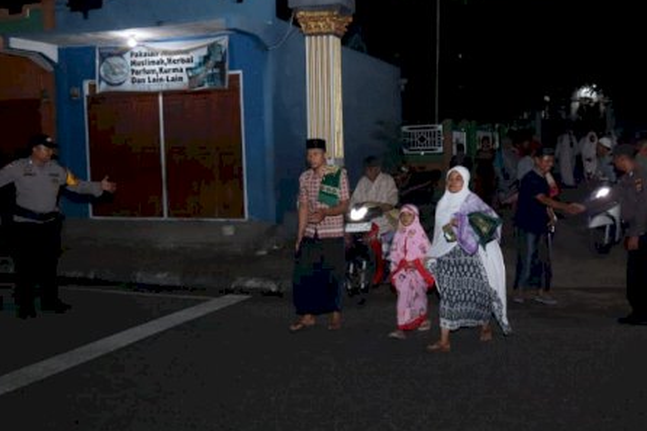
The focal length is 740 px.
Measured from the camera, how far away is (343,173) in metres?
7.51

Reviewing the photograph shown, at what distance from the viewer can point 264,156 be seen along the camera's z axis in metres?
14.0

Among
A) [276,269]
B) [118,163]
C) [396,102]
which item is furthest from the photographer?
[396,102]

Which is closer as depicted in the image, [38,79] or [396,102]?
[38,79]

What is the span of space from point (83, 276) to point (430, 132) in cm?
1195

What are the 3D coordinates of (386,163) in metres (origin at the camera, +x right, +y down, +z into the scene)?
(1.72, -1.42, 19.85)

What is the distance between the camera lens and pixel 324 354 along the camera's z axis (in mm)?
6589

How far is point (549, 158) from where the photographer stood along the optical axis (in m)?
8.09

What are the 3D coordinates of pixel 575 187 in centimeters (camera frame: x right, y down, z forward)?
(766, -84, 2203)

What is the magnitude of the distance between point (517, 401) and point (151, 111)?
1140 cm

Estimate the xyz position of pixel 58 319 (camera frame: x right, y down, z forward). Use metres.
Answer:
(-2.92, 1.15, 8.28)

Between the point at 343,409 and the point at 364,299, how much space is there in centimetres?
396

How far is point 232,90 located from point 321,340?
809 cm

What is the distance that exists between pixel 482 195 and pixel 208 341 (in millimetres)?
8173

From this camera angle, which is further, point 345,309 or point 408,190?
point 408,190

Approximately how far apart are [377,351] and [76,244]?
926 cm

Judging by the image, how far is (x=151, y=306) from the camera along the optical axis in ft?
29.2

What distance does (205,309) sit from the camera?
28.6 ft

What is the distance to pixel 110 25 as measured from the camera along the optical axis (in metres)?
14.7

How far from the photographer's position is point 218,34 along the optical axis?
46.1ft

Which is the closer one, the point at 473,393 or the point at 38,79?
the point at 473,393

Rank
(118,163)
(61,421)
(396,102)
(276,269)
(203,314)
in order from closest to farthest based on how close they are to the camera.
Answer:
(61,421)
(203,314)
(276,269)
(118,163)
(396,102)

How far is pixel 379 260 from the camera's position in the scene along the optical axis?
9.46 meters
